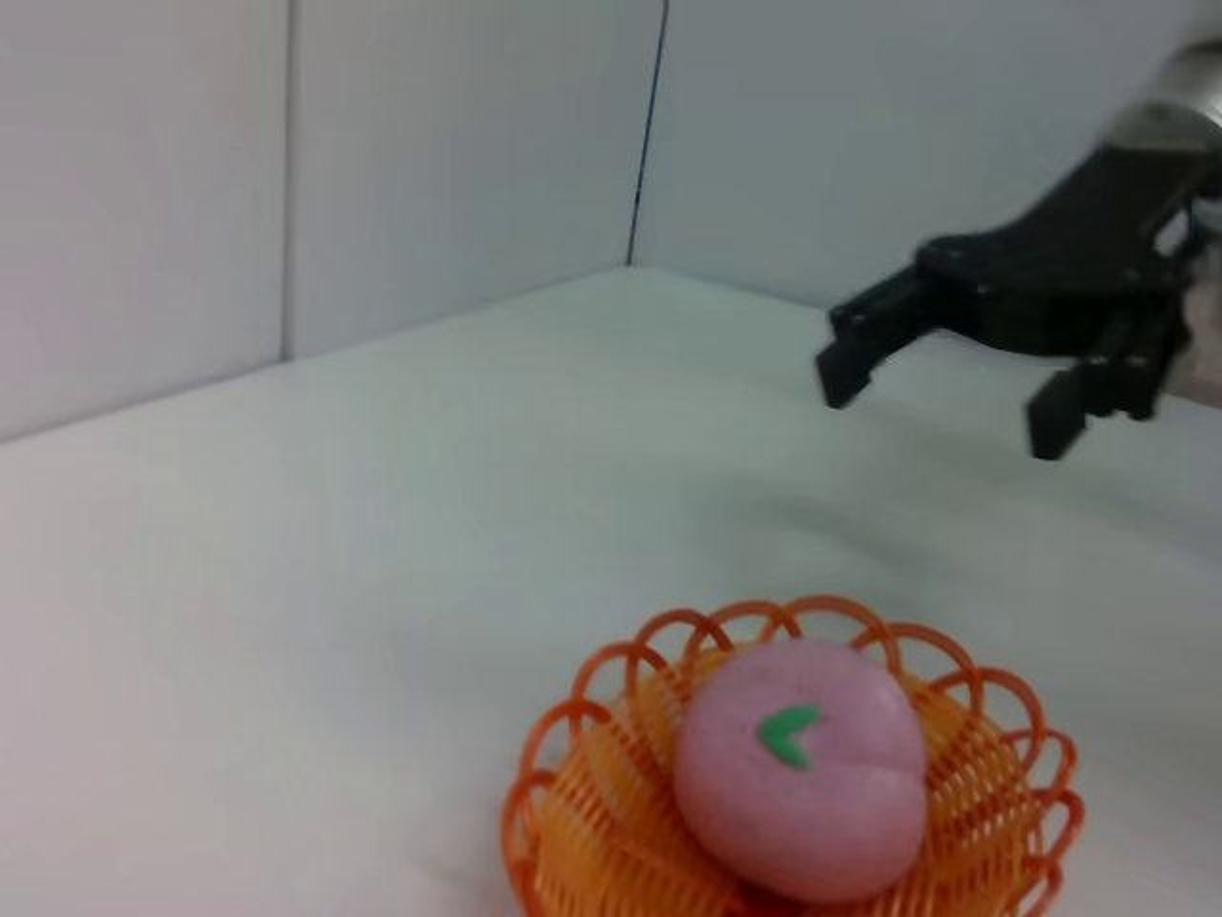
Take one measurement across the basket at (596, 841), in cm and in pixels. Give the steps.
True size ~ 14.4 cm
Edges: (522, 756), (1075, 756)
Apparent size = 1075 - 522 = 553 px
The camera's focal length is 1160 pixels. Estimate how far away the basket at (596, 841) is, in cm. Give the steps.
Depth = focal length * true size / apparent size = 1160 * 14.4 / 553 = 30.2 cm
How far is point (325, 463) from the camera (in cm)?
50.6
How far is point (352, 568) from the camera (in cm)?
42.6
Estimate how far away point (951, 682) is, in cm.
34.1
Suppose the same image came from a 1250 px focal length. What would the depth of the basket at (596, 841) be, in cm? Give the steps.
Depth = focal length * true size / apparent size = 1250 * 14.4 / 553 = 32.5 cm
